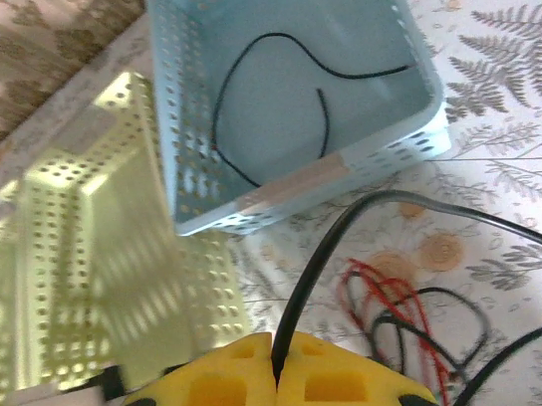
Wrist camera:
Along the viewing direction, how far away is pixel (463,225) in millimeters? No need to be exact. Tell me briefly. 262 millimetres from the camera.
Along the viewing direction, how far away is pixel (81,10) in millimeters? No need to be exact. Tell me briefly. 533 millimetres from the camera.
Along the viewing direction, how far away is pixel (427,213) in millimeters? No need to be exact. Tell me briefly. 277 millimetres from the camera.
